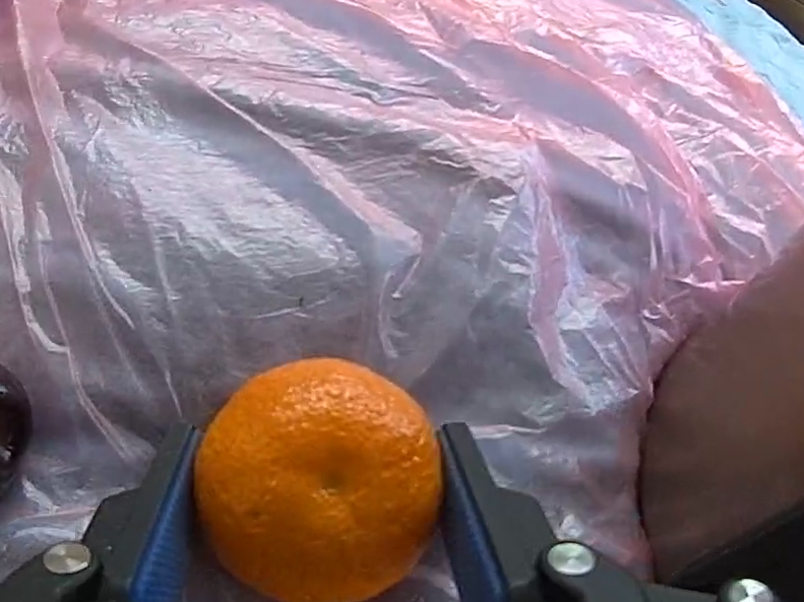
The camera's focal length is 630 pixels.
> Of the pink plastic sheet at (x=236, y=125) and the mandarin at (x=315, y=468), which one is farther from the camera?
the pink plastic sheet
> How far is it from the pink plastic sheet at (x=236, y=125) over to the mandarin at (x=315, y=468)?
4.1 in
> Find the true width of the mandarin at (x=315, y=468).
1.6 in
